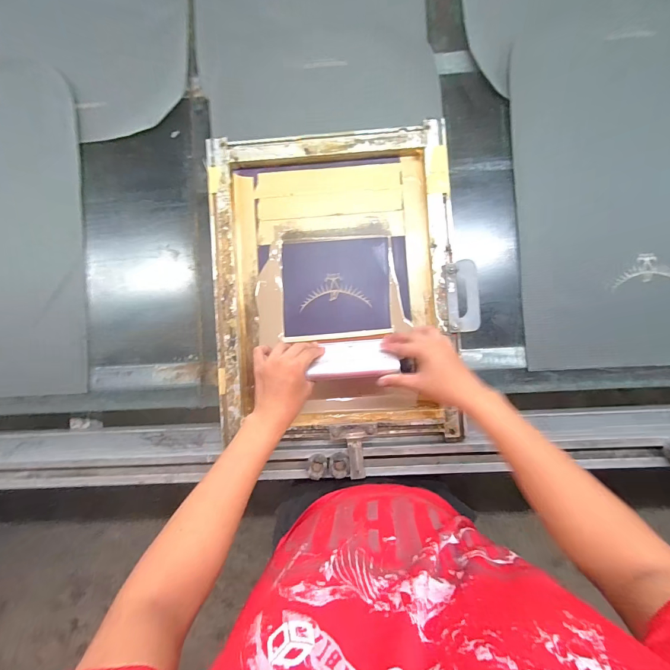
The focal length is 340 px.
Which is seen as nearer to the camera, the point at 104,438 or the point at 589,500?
the point at 589,500

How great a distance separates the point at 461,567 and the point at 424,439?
0.296 m

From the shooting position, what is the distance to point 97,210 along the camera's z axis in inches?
25.46

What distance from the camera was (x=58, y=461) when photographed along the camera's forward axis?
0.638 meters

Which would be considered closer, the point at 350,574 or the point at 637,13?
the point at 350,574

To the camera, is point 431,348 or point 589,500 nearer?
point 589,500

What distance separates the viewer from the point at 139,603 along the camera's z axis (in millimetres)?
293

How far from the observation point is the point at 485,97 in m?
0.610

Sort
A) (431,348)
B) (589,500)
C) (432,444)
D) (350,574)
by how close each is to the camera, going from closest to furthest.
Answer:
(350,574) → (589,500) → (431,348) → (432,444)

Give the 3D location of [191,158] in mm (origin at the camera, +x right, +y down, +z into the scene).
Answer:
(-267, -329, 641)

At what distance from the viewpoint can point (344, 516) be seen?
1.197 feet

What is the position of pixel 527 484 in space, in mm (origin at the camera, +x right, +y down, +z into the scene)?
(219, 169, 391)

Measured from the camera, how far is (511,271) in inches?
23.77

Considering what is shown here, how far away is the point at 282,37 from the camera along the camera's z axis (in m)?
0.643

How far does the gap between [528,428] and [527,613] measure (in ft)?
0.680

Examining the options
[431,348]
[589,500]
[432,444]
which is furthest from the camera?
[432,444]

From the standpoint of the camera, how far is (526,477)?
39.2cm

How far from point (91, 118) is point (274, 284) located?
0.470m

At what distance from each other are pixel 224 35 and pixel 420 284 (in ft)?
1.860

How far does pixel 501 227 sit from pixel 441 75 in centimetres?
29.0

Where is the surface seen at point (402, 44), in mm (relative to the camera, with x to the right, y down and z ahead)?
(122, -527, 624)

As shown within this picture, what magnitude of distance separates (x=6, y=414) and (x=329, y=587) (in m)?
0.732

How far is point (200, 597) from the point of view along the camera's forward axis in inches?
12.96
